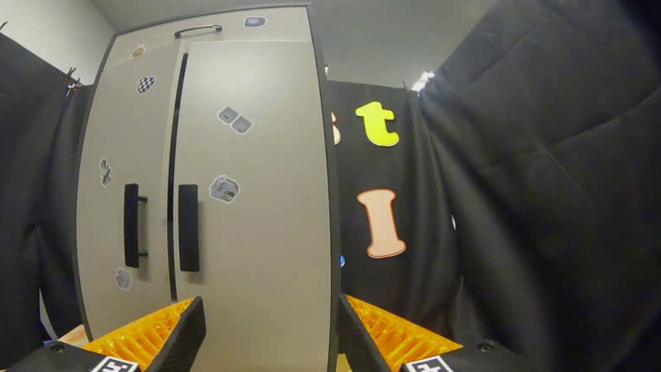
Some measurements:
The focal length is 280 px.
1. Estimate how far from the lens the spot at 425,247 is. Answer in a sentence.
That's 106.3 cm.
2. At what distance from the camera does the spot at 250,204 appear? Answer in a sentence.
It's roughly 40.8 cm from the lens.
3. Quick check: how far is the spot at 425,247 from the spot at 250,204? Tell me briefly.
Around 87.5 cm, point to point.
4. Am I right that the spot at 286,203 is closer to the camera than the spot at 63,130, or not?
Yes.
